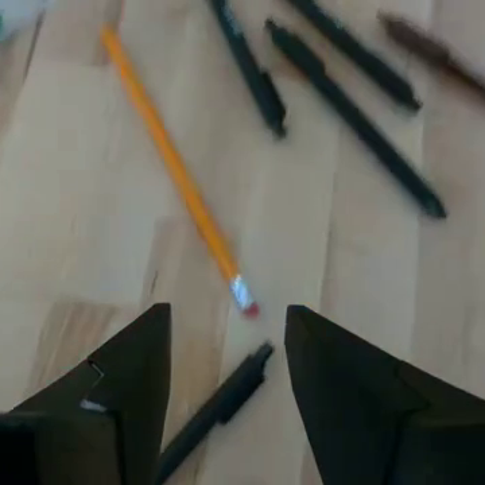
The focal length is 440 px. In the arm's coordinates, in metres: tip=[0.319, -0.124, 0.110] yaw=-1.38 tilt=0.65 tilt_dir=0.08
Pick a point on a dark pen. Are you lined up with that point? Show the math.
Dark pen: at (295, 49)
Spot straight below the gripper: (195, 351)
Gap right in the picture ≈ 0.055 m
Gap up in the picture ≈ 0.162 m
Picture right, in the arm's axes = (cos(yaw), sin(yaw)) = (cos(-1.38), sin(-1.38)) = (0.190, -0.982)
Picture up, in the arm's axes = (-sin(yaw), cos(yaw)) = (0.982, 0.190)
Move = gap right × picture right + gap up × picture up = 0.055 × (0.190, -0.982) + 0.162 × (0.982, 0.190) = (0.170, -0.023) m
Target = tip + move = (0.319, -0.124) + (0.170, -0.023) = (0.489, -0.147) m
Distance to move = √(0.170² + (-0.023)²) = 0.172 m
Lined up (within 0.02 m)? 0.172 ≥ 0.02, so no
